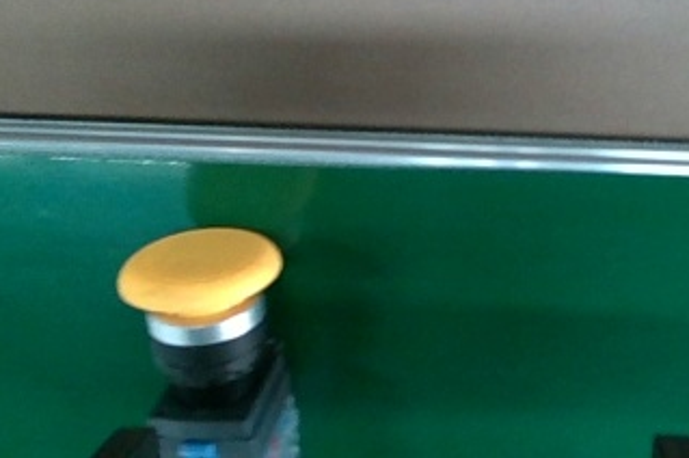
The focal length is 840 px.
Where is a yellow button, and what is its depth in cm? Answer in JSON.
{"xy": [191, 277], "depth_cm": 20.6}
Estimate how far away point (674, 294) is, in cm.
22.2
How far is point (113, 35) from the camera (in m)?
0.287
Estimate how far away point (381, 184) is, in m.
0.221
